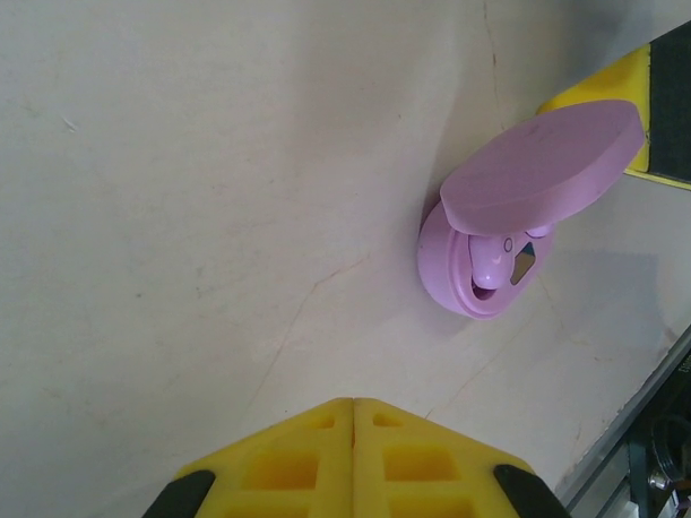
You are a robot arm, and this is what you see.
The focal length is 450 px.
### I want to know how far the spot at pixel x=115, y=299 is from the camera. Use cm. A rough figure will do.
about 9 cm

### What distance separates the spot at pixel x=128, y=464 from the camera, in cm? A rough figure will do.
about 9 cm

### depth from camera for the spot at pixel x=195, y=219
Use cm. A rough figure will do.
about 10 cm

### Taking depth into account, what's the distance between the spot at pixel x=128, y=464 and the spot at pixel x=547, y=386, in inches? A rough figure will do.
about 7 in

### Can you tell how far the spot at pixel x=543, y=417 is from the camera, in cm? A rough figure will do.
about 20 cm

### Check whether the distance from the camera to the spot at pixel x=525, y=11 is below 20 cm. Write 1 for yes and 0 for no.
1

